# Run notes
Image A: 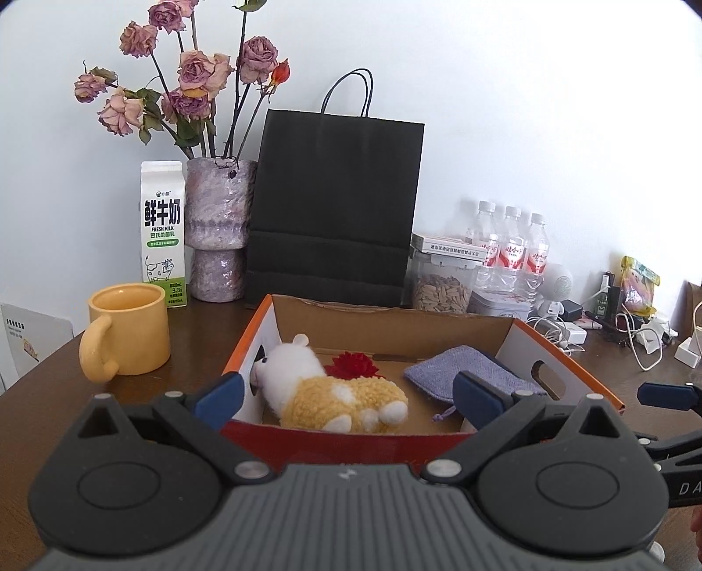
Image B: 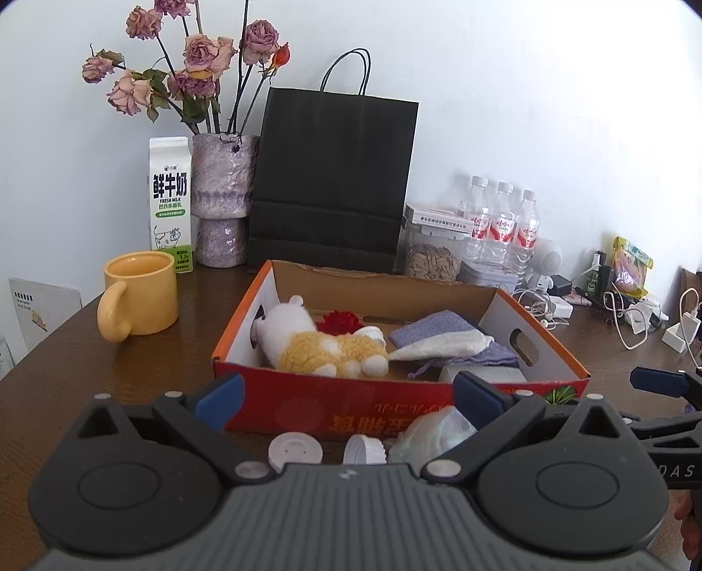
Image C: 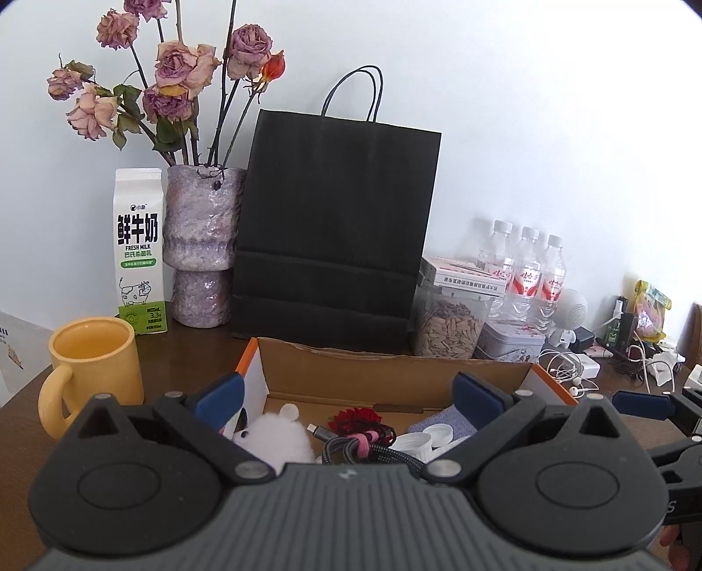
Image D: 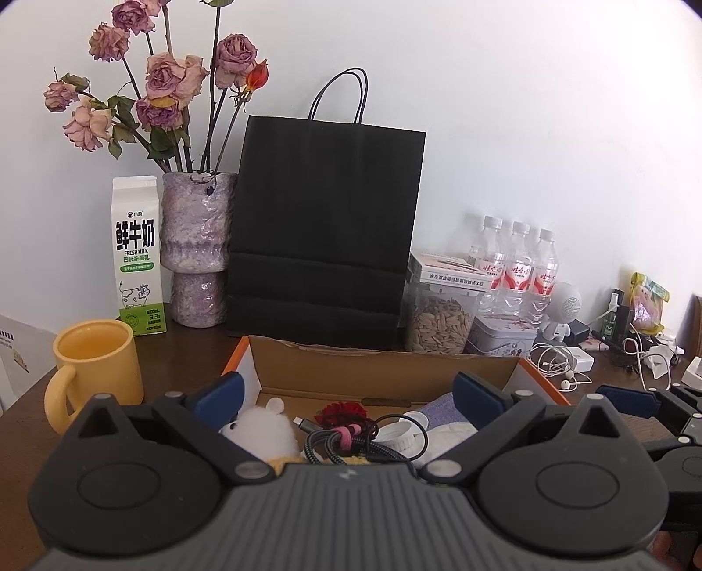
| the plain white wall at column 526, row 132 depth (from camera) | 50.3 centimetres |
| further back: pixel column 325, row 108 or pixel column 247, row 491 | pixel column 325, row 108 |
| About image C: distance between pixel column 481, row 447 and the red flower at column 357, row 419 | 21.8 centimetres |
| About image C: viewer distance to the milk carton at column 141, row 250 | 37.4 centimetres |
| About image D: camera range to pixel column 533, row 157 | 51.9 centimetres |
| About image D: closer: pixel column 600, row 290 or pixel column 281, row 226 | pixel column 281, row 226 |
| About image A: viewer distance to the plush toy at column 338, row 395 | 22.9 centimetres |
